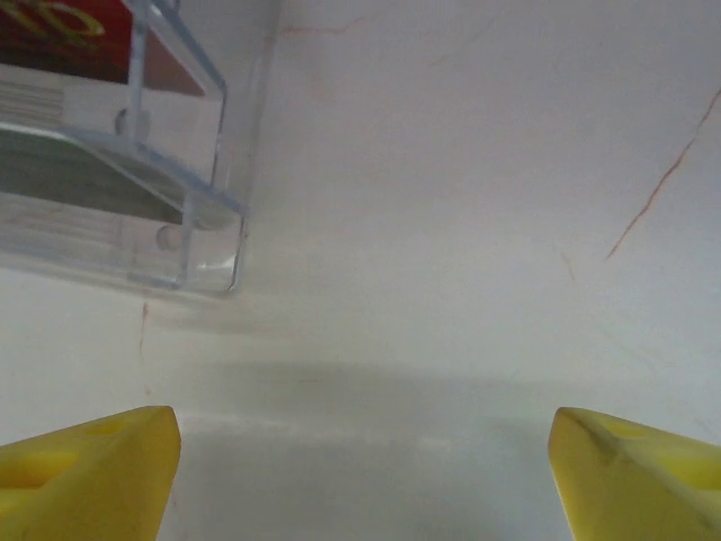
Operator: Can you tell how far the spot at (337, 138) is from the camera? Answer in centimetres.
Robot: Roughly 11.0 centimetres from the viewpoint.
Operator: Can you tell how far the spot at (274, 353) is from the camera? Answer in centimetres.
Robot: Roughly 11.8 centimetres from the viewpoint.
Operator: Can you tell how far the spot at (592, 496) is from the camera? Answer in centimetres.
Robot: Roughly 7.9 centimetres from the viewpoint.
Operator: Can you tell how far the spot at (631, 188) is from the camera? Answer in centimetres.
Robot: Roughly 10.6 centimetres from the viewpoint.
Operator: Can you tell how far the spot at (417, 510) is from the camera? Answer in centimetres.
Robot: Roughly 12.0 centimetres from the viewpoint.
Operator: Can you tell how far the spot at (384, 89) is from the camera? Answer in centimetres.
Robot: Roughly 10.8 centimetres from the viewpoint.
